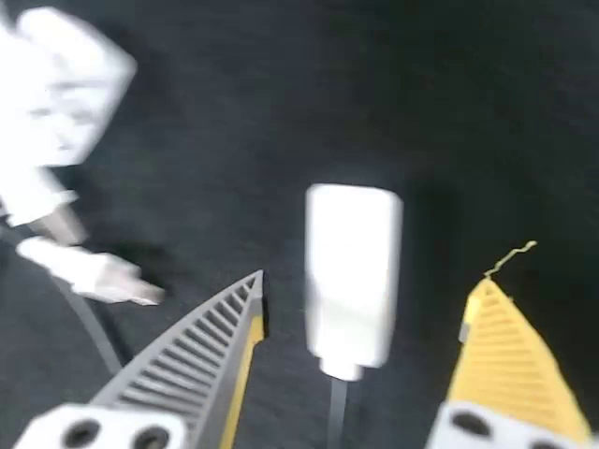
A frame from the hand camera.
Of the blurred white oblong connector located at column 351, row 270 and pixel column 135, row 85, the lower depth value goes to the blurred white oblong connector located at column 351, row 270.
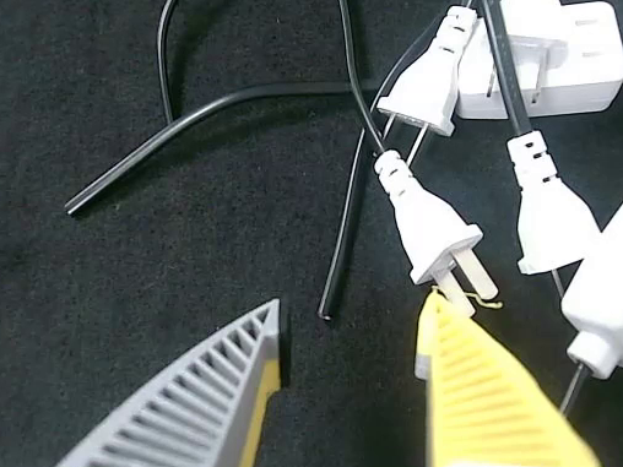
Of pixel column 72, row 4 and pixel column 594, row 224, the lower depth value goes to pixel column 594, row 224.
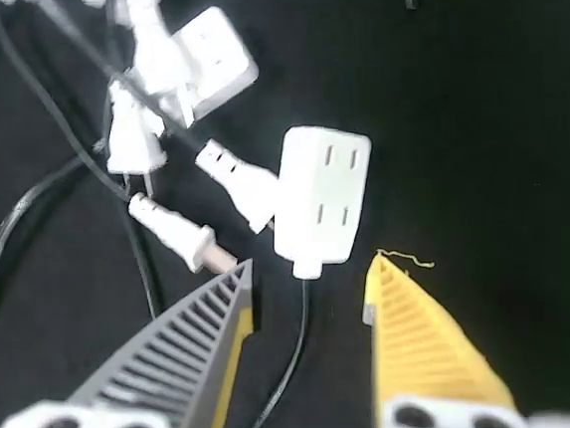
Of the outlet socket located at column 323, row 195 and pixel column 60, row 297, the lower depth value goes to the outlet socket located at column 323, row 195.
